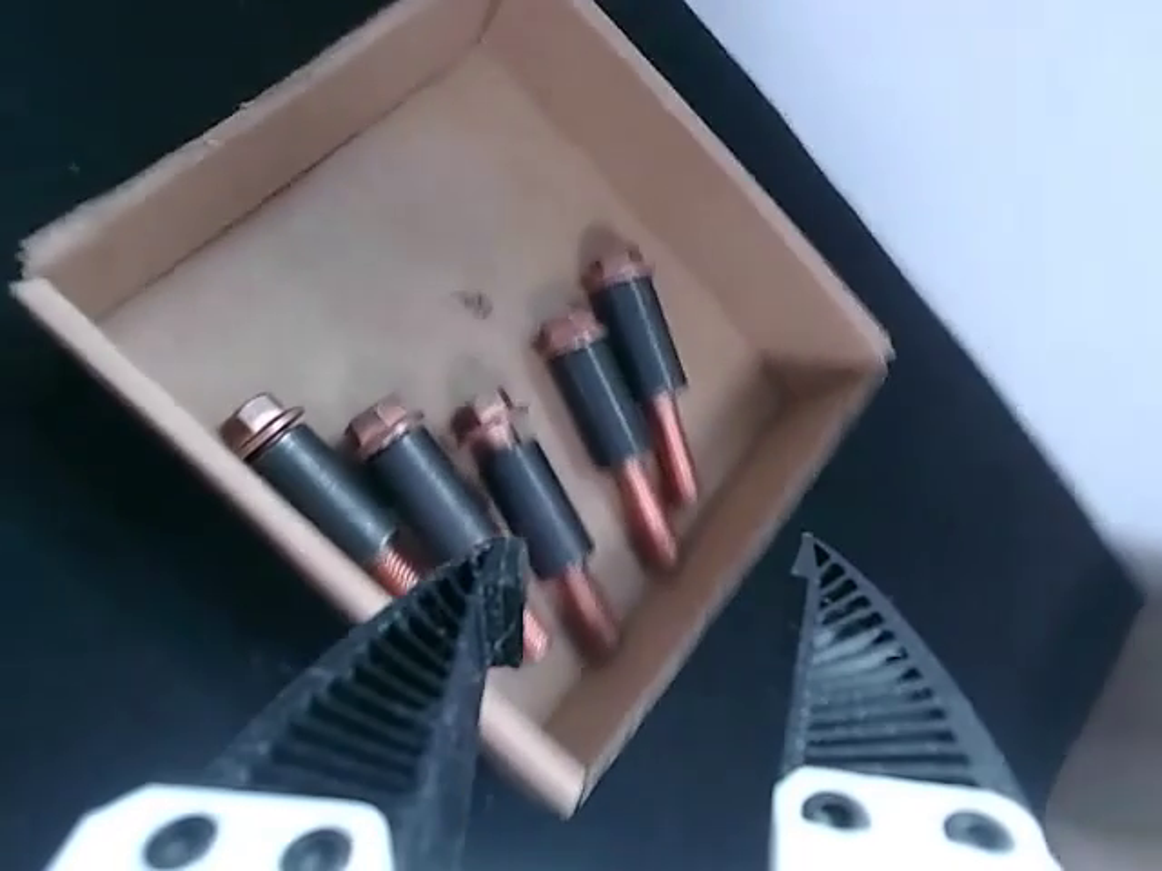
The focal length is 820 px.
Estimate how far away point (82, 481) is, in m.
0.20
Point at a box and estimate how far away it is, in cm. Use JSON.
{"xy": [438, 164], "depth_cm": 25.4}
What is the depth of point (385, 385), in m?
0.23
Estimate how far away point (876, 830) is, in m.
0.08
